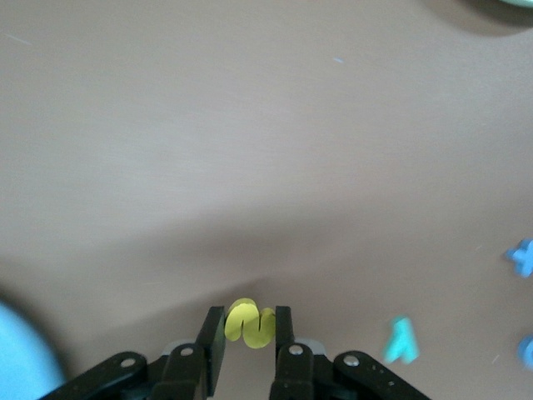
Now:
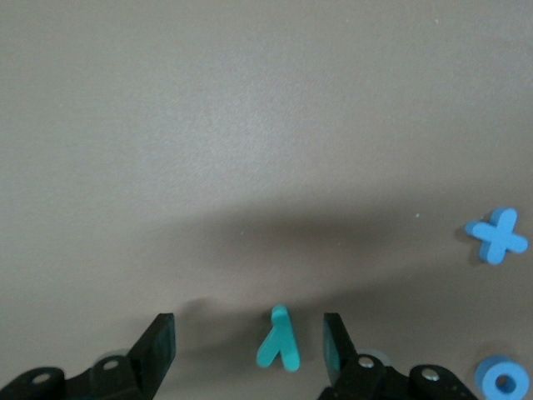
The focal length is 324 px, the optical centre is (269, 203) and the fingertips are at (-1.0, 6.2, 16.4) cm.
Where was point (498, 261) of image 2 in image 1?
[529, 274]
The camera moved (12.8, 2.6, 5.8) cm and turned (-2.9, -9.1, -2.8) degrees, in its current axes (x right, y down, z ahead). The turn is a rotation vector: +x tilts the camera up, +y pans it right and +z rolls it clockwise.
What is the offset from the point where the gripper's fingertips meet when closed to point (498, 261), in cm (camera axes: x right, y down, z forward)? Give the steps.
In image 1: (529, 274)
Lens distortion: small
Without the rotation = (529, 274) rotated by (2.9, 9.1, 2.8) degrees = (619, 283)
Shift in x = 619 − 498 = 121 px
Pixels from centre = 619 − 269 = 350 px
Depth = (focal length × move right − pixels from centre × move ahead) / shift = (324 × 12.8 − 350 × 5.8) / 121 = (4147.2 − 2030) / 121 = 2117.2 / 121 = 17.5 cm
Right of the camera ≈ 12.6 cm
Down from the camera ≈ 3.2 cm
From the fingertips = (right, down, depth) − fingertips = (12.6, 3.2, 17.5) − (-1.0, 6.2, 16.4) = (13.6, -3.0, 1.1) cm
Between the fingers? no
